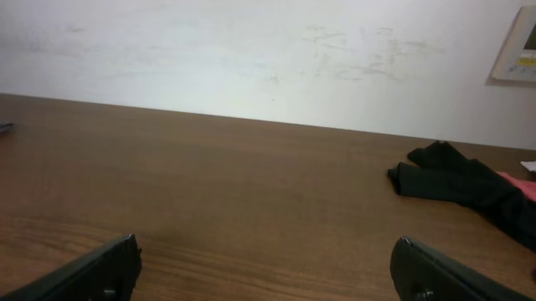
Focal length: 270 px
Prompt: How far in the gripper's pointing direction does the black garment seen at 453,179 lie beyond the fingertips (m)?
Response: 0.285

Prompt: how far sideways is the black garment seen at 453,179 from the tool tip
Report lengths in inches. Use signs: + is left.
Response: -11.2

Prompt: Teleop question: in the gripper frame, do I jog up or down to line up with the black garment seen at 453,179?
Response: down

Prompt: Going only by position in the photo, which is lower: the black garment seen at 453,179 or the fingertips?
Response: the fingertips

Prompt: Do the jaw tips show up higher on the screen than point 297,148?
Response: no

